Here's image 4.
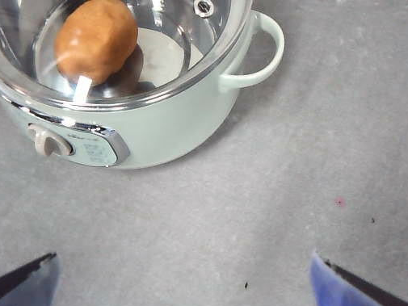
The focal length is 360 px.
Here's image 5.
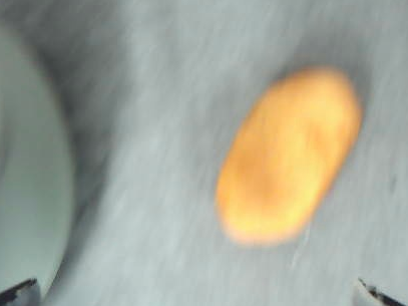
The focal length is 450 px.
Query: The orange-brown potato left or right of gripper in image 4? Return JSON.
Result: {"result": "left"}
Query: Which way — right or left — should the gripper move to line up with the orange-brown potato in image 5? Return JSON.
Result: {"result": "right"}
